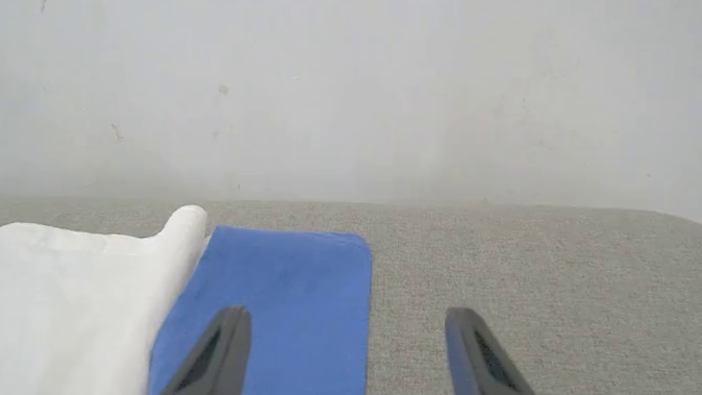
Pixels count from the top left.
The camera depth at the point at (x=219, y=360) is 0.090 metres.
The camera is separated from the point at (x=337, y=162) by 0.565 metres.
From the viewpoint of this photo, the point at (x=314, y=93) is 0.524 metres away.
